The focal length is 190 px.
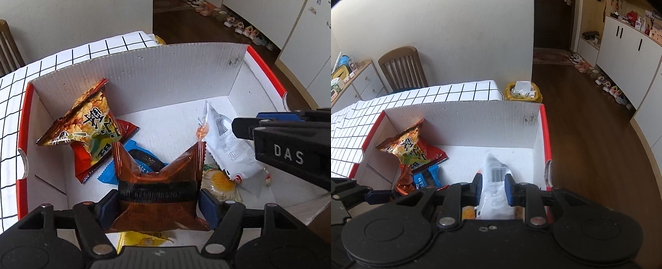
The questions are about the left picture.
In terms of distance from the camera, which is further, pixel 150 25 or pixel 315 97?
pixel 315 97

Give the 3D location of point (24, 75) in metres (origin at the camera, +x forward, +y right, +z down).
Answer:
(0.291, -0.277, -0.124)

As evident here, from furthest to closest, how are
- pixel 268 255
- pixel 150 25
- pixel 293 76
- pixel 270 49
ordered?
pixel 270 49, pixel 293 76, pixel 150 25, pixel 268 255

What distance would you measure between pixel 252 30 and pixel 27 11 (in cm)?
183.5

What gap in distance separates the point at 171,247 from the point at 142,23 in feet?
3.689

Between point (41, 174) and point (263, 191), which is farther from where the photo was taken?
point (263, 191)

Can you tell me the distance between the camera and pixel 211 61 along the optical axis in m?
0.212

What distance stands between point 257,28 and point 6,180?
197.3 cm

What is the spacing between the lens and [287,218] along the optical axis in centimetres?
7.2

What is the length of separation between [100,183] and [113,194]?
9.6cm

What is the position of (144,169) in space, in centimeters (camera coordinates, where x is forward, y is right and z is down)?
(17.5, -1.9, 3.3)

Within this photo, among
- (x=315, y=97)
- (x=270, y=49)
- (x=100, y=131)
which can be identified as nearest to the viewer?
(x=100, y=131)

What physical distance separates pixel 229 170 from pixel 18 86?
1.253 feet

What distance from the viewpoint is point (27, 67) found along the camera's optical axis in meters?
0.302

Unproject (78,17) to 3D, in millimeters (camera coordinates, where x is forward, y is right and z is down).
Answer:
(753, -425, -597)

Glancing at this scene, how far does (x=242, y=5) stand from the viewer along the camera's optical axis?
4.826 feet

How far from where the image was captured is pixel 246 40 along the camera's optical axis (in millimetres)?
1622

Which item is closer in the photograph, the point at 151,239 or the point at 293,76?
the point at 151,239

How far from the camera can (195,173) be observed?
122 mm

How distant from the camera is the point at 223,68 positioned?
8.91 inches

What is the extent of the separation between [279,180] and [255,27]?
1.817 metres

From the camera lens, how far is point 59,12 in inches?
26.48

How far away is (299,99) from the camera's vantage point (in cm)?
124.6
